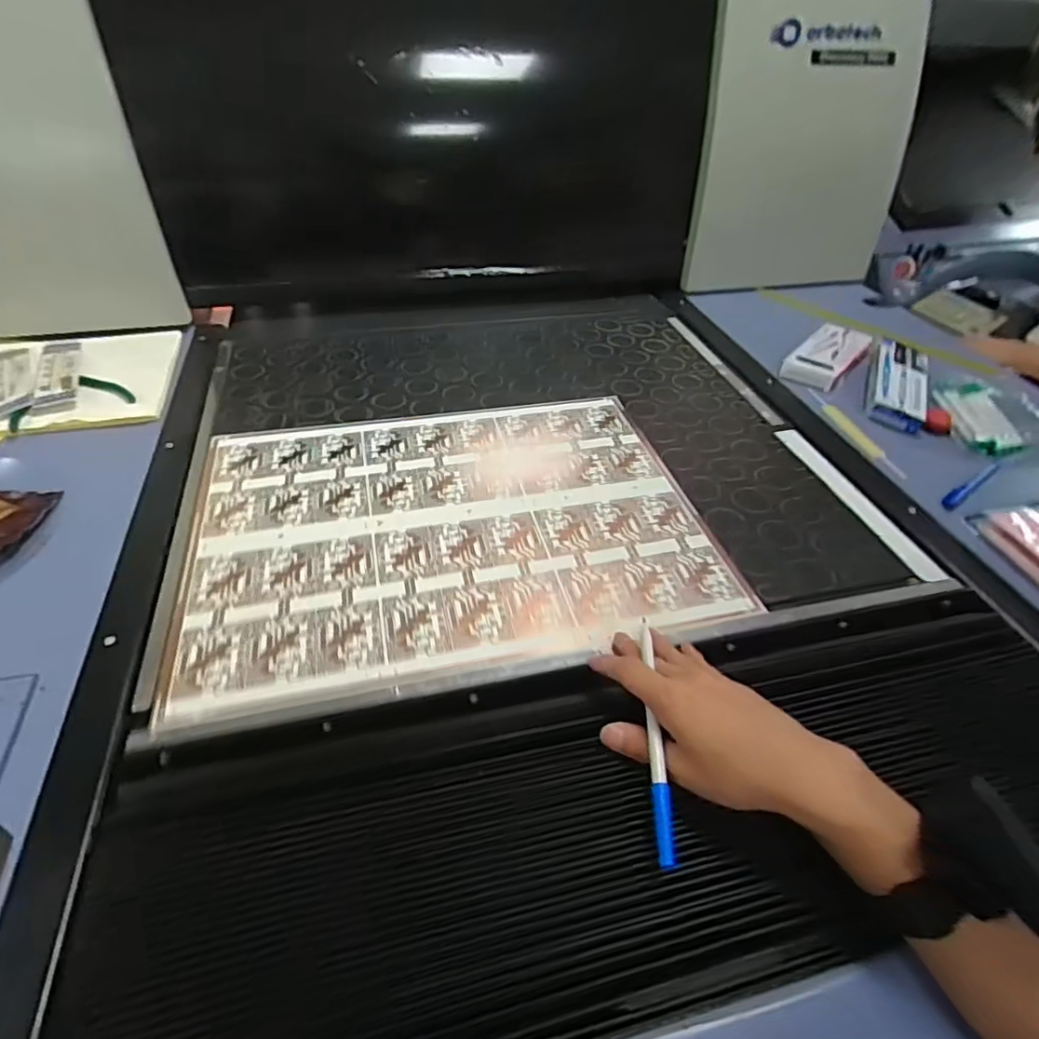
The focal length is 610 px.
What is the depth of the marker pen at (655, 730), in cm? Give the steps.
Edge pixels: (642, 620), (669, 871)
Actual size across the view ~ 17.2 cm
Size in pixels = sqrt((669 - 642)**2 + (871 - 620)**2) = 252 px
Depth = focal length * actual size / size in pixels = 610 * 17.2 / 252 = 41.6 cm
